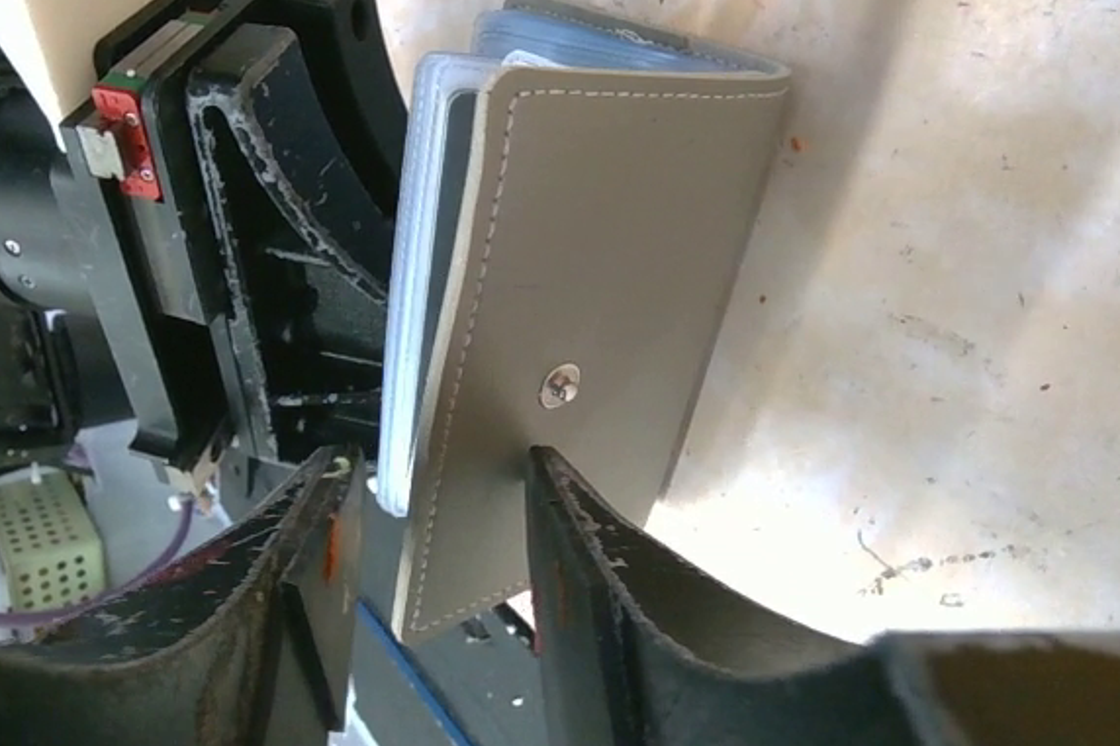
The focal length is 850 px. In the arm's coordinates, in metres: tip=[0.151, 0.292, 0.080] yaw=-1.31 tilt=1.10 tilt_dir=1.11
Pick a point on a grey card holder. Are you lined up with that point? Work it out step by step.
Grey card holder: at (617, 167)
Where the gripper would land if lowered straight down: (485, 455)
Error right in the picture ≈ 0.018 m
Error up in the picture ≈ 0.051 m
Picture right, in the arm's axes = (cos(yaw), sin(yaw)) = (cos(-1.31), sin(-1.31)) = (0.258, -0.966)
Picture up, in the arm's axes = (-sin(yaw), cos(yaw)) = (0.966, 0.258)
Move = error right × picture right + error up × picture up = 0.018 × (0.258, -0.966) + 0.051 × (0.966, 0.258) = (0.054, -0.004) m
Goal = tip + move = (0.151, 0.292) + (0.054, -0.004) = (0.205, 0.288) m
Distance to move = √(0.054² + (-0.004)²) = 0.054 m
Lined up (within 0.02 m)? 0.054 ≥ 0.02, so no
